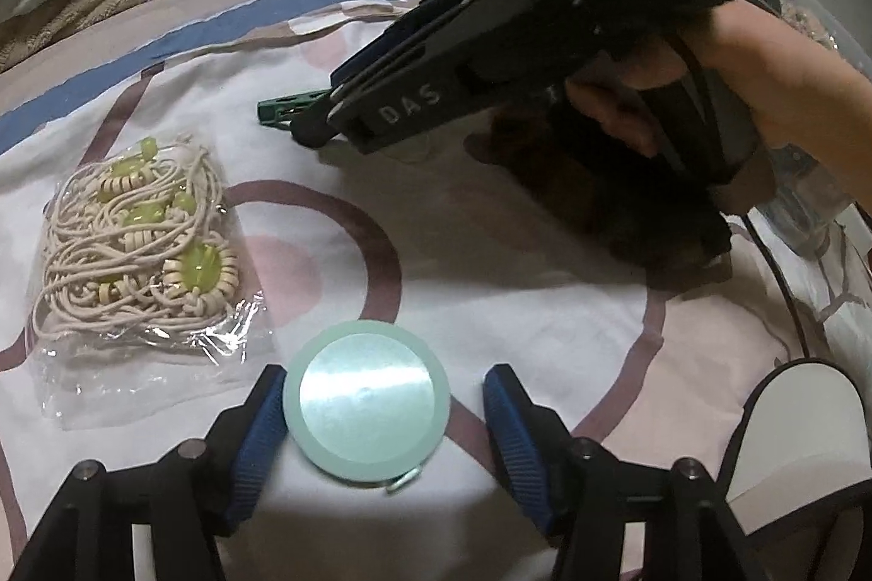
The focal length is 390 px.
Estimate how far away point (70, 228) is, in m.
0.12
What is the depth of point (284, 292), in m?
0.13
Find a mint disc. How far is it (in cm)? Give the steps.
Pixel: (365, 400)
Opposite edges: (284, 382), (447, 423)
Apparent size = √((447 − 284)² + (423 − 382)²) = 168 px
Physical size ≈ 4.9 cm
Depth = focal length × physical size ÷ apparent size = 390 × 4.9 ÷ 168 = 11.4 cm
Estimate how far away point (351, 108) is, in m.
0.11
